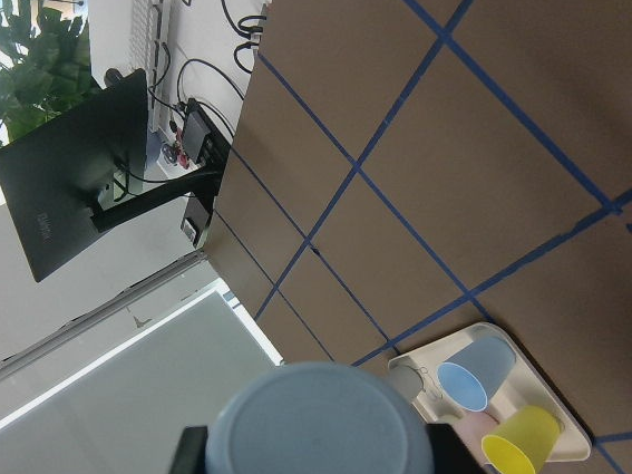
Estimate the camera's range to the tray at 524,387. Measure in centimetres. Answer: Somewhere near 70 centimetres.
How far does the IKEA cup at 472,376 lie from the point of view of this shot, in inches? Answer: The camera is 25 inches from the IKEA cup at 472,376.
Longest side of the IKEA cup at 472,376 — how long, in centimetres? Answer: Estimated 10 centimetres.
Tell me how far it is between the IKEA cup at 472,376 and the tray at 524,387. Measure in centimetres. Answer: They're about 12 centimetres apart.
